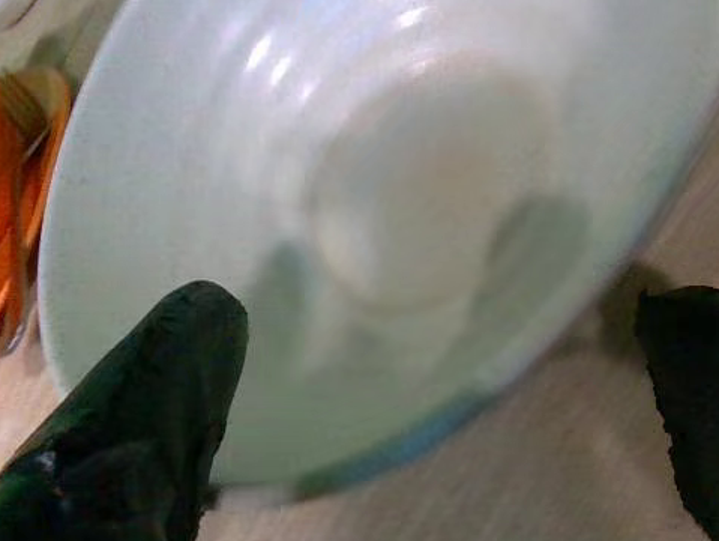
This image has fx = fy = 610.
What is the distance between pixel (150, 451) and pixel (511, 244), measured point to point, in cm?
8.3 centimeters

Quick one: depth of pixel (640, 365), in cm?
11.0 centimeters

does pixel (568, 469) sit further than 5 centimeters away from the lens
yes

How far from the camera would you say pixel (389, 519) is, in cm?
13.6 centimeters

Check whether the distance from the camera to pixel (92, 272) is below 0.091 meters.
no

